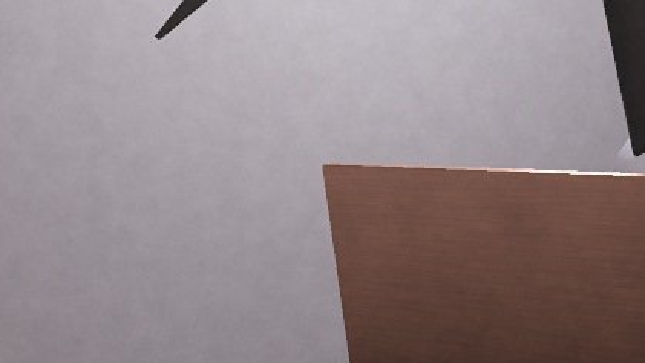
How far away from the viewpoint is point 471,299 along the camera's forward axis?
820mm

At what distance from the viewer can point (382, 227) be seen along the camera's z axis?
2.814 feet

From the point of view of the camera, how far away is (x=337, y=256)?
89.2 cm

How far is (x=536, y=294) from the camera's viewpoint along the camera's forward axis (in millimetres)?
784

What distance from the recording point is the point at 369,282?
34.54 inches
